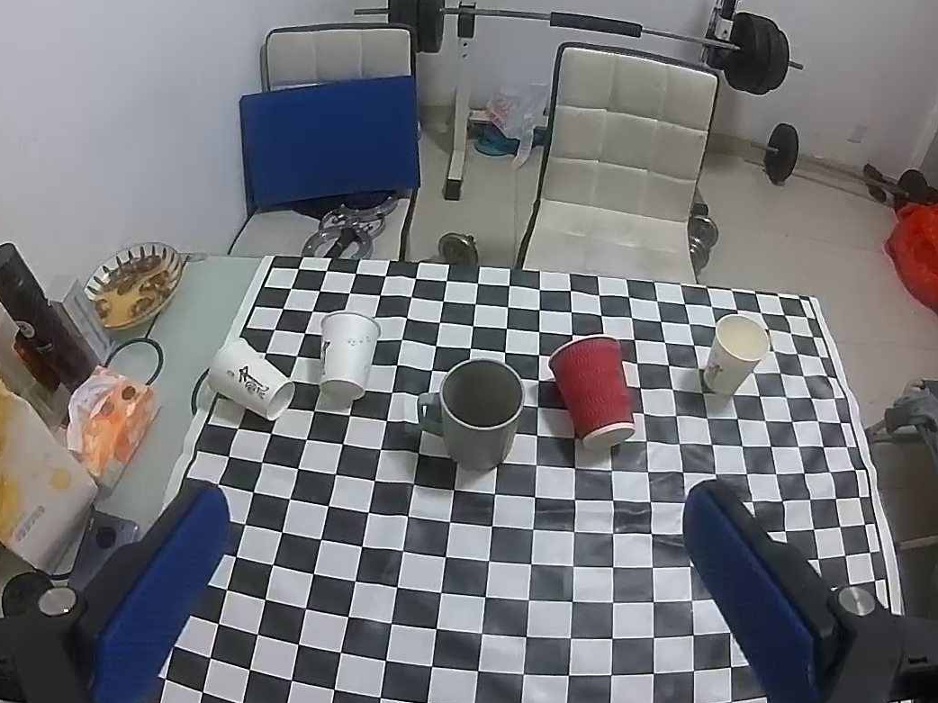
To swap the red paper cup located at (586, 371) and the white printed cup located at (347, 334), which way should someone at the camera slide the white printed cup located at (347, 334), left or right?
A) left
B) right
B) right
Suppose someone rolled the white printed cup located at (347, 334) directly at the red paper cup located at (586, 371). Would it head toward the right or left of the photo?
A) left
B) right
B) right
